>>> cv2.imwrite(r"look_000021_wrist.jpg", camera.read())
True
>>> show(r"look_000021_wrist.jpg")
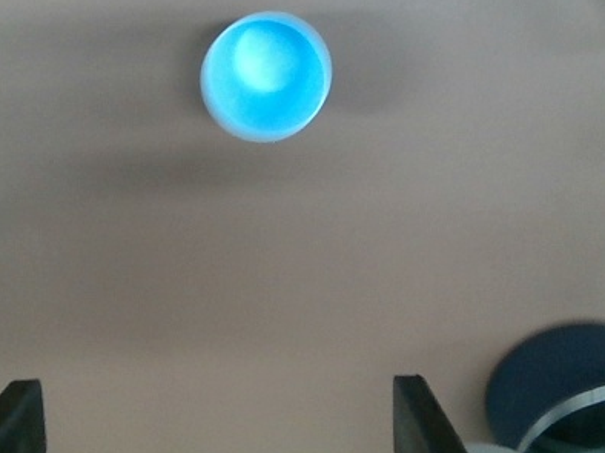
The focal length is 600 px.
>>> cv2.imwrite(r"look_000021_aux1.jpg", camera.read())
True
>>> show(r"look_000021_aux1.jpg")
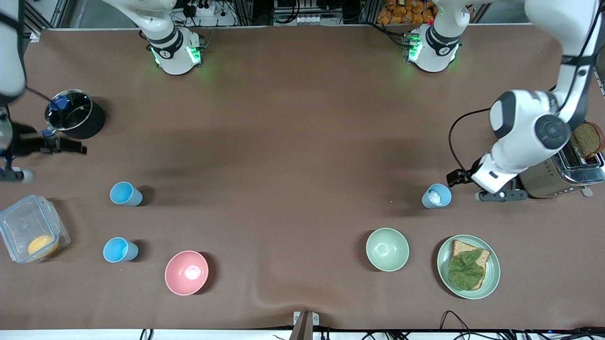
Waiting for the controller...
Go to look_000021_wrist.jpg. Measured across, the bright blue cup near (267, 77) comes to 0.088 meters.
